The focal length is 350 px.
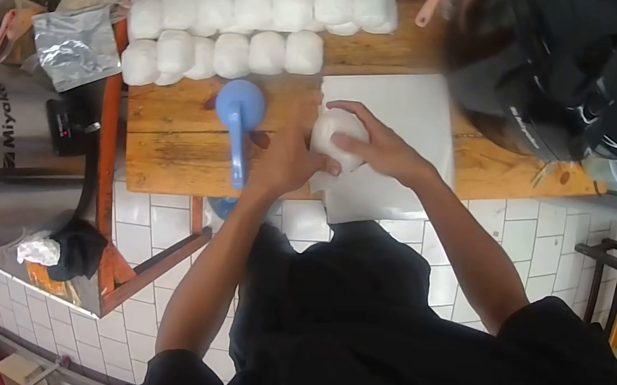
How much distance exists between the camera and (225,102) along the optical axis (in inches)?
25.24

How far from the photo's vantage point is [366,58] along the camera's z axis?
0.650m

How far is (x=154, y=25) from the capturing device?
585mm

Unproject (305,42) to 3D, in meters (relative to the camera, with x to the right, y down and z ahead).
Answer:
(-0.002, -0.288, 0.626)

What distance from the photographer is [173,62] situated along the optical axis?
59.0 cm

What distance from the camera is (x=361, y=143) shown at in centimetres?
45.8

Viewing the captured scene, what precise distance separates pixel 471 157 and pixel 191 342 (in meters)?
0.622

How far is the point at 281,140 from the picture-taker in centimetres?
44.6

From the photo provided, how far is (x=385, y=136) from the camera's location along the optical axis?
462 mm

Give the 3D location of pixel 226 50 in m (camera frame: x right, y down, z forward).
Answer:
(-0.160, -0.282, 0.633)

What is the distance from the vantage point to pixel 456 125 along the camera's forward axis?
2.198 feet

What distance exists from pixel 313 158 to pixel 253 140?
231 millimetres

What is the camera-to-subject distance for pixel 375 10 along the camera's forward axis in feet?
1.896

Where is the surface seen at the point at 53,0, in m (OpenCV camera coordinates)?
(-0.648, -0.481, 0.605)
